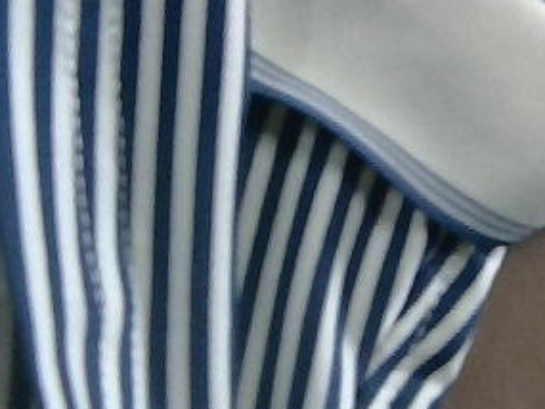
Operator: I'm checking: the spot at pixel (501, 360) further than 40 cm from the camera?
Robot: nope
